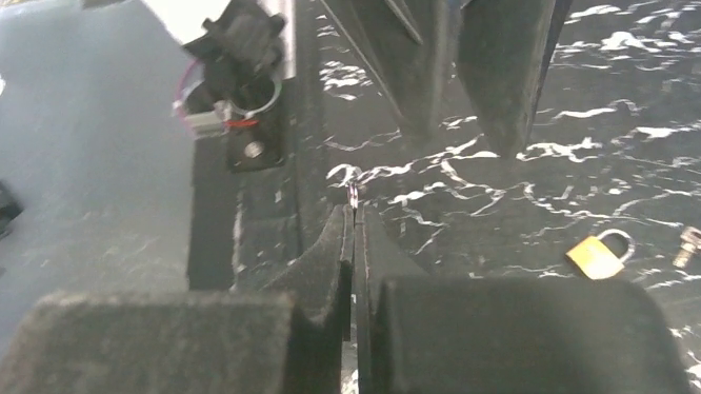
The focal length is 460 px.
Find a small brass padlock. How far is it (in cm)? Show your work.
Position in the image: (589, 255)
Edge pixels: (591, 236), (617, 272)
Size in pixels = √((617 - 591)² + (272 - 236)²) = 44 px
Real size ≈ 3.7 cm
Distance from the camera = focal length × real size / size in pixels = 460 × 3.7 / 44 = 38.7 cm
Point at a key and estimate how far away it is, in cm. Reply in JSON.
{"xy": [695, 238], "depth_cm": 40.5}
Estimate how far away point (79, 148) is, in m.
0.582
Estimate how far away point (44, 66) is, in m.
0.673
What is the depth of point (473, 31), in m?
0.210
